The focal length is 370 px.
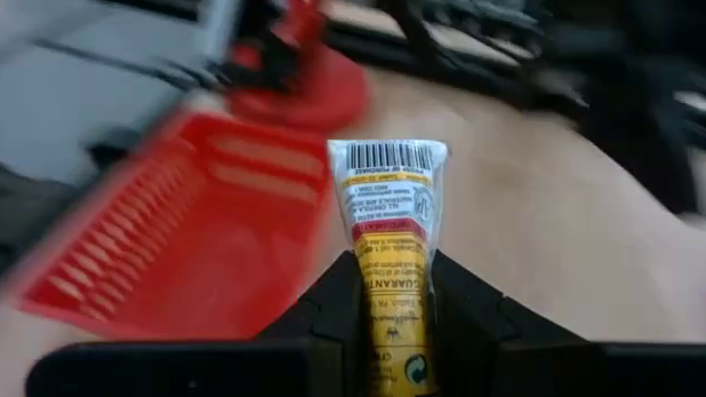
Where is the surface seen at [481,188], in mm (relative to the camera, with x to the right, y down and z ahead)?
(115, -9, 332)

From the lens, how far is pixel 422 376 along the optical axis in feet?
0.242

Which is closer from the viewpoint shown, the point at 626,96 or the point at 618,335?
the point at 626,96

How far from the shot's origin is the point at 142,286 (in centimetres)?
21.9

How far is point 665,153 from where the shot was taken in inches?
6.84

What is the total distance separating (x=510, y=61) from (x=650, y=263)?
11.14 inches

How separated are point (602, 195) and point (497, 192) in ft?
0.374

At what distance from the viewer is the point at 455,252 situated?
277 millimetres

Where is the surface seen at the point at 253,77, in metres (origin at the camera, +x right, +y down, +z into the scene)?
(-0.086, -0.104, 0.318)

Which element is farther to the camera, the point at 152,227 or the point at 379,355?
the point at 152,227

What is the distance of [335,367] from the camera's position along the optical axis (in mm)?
51

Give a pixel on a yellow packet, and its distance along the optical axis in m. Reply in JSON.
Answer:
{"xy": [388, 227], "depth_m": 0.090}

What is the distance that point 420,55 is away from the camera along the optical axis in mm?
437

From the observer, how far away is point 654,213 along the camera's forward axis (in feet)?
1.142

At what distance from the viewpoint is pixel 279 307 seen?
0.729 feet

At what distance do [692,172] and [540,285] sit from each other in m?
0.125

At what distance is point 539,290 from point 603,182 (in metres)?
0.178

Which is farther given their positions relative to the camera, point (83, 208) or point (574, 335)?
point (83, 208)
